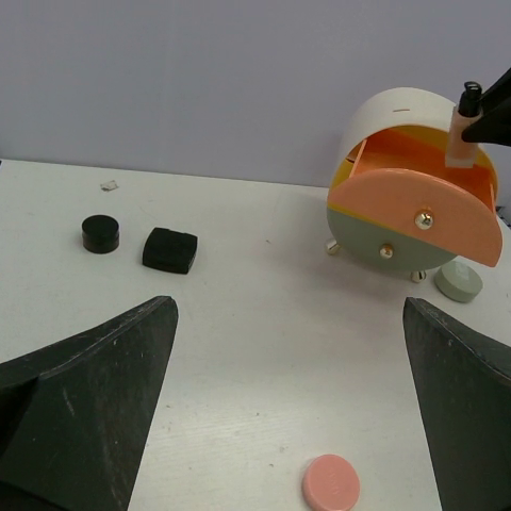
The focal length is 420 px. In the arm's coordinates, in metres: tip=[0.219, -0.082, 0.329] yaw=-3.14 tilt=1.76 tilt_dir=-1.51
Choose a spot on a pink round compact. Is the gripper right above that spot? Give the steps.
Pink round compact: at (330, 487)
Spot straight below the gripper: below the picture
Gap right in the picture ≈ 0.123 m
Gap up in the picture ≈ 0.069 m
Picture right, in the arm's axes = (cos(yaw), sin(yaw)) = (cos(-3.14), sin(-3.14)) = (-1.000, -0.002)
Picture up, in the arm's axes = (-sin(yaw), cos(yaw)) = (0.002, -1.000)
Move = gap right × picture right + gap up × picture up = 0.123 × (-1.000, -0.002) + 0.069 × (0.002, -1.000) = (-0.123, -0.069) m
Target = tip + move = (0.219, -0.082) + (-0.123, -0.069) = (0.096, -0.151) m
Distance to move = √((-0.123)² + (-0.069)²) = 0.141 m
Lined up (within 0.02 m)? 0.141 ≥ 0.02, so no
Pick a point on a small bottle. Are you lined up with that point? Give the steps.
Small bottle: at (461, 153)
Spot straight below the gripper: below the picture
Gap right in the picture ≈ 0.205 m
Gap up in the picture ≈ 0.344 m
Picture right, in the arm's axes = (cos(yaw), sin(yaw)) = (cos(-3.14), sin(-3.14)) = (-1.000, -0.002)
Picture up, in the arm's axes = (-sin(yaw), cos(yaw)) = (0.002, -1.000)
Move = gap right × picture right + gap up × picture up = 0.205 × (-1.000, -0.002) + 0.344 × (0.002, -1.000) = (-0.204, -0.344) m
Target = tip + move = (0.219, -0.082) + (-0.204, -0.344) = (0.015, -0.426) m
Distance to move = √((-0.204)² + (-0.344)²) = 0.400 m
Lined up (within 0.02 m)? 0.400 ≥ 0.02, so no
